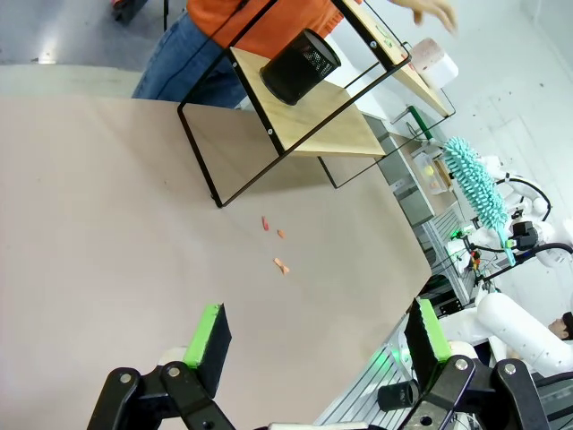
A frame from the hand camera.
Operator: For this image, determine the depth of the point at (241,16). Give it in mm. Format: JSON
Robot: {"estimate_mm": 528}
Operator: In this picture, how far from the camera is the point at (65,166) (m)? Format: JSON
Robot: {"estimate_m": 0.354}
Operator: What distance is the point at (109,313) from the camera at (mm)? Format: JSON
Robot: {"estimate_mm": 325}
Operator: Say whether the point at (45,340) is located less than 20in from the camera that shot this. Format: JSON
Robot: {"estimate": true}
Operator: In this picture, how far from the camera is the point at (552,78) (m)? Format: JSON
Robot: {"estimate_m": 2.239}
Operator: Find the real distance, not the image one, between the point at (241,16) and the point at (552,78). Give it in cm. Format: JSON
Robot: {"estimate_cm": 342.5}
